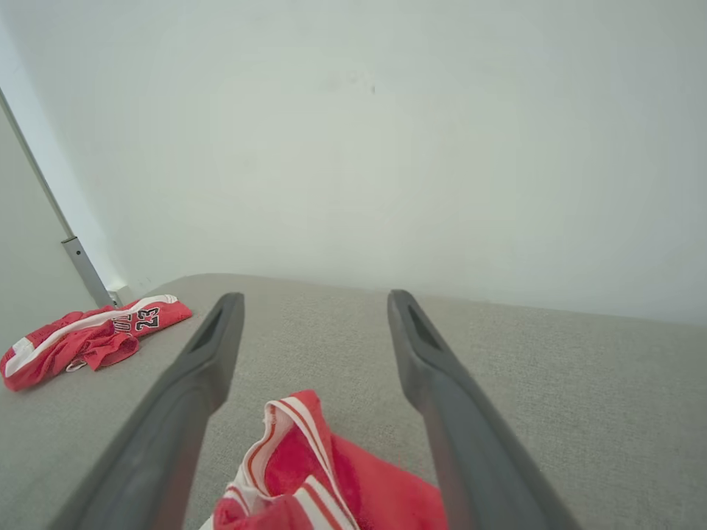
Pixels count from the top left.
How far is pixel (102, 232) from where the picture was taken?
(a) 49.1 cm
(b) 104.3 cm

b

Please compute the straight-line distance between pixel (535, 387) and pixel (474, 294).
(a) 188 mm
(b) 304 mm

b

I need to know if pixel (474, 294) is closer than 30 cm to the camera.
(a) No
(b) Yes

a

